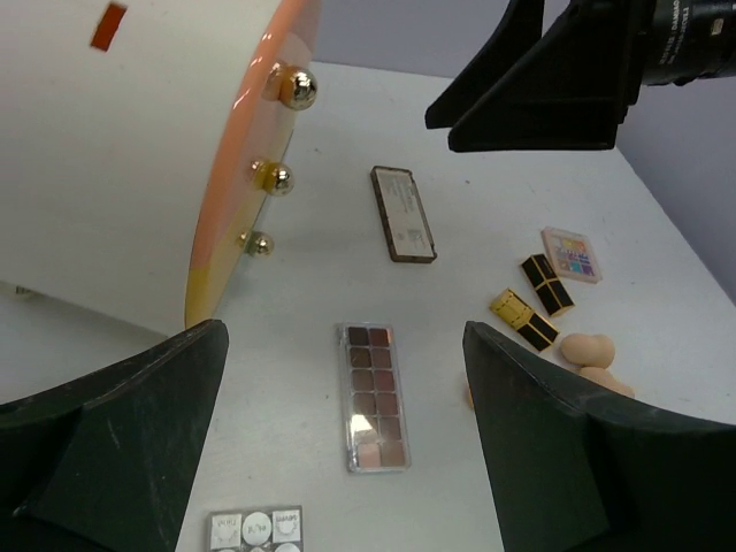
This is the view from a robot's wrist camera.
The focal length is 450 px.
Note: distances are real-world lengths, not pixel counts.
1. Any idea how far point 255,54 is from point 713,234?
0.839 m.
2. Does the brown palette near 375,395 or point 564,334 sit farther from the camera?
Point 564,334.
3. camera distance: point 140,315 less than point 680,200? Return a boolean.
True
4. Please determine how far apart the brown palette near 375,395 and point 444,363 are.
0.084 m.
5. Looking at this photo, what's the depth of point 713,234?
0.742 m.
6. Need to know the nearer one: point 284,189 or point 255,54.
Point 255,54.
